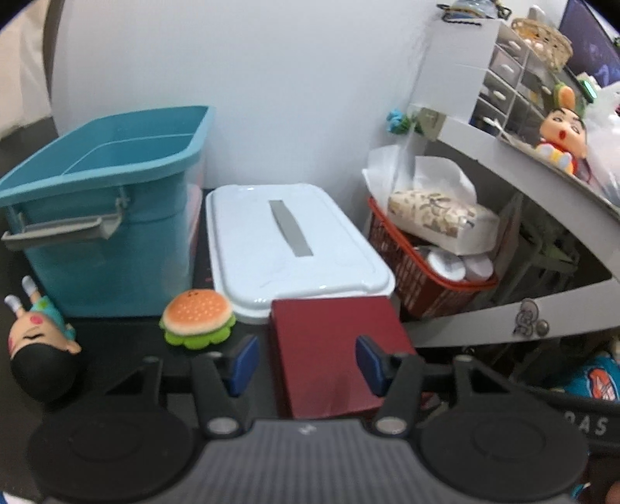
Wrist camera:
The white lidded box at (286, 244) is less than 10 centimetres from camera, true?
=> nope
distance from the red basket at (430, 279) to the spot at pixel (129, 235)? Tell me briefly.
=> approx 29.8 centimetres
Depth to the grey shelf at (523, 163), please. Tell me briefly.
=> About 21.8 centimetres from the camera.
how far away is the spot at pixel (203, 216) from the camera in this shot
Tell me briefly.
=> About 38.5 centimetres from the camera.
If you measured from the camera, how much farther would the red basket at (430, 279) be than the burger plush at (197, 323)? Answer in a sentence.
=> Depth difference is 9.3 centimetres.
